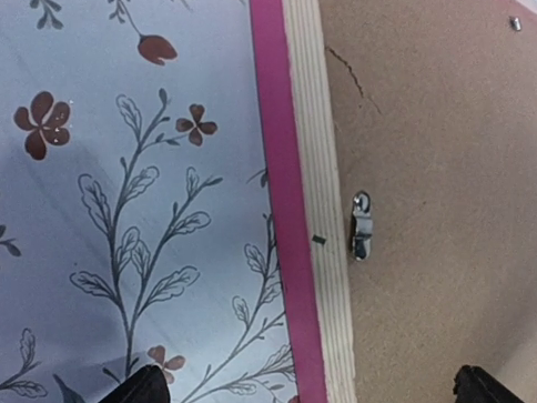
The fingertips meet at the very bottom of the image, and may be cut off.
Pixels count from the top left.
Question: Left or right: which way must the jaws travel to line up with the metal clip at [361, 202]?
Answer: right

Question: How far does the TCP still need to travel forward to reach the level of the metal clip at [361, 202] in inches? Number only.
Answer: 2.3

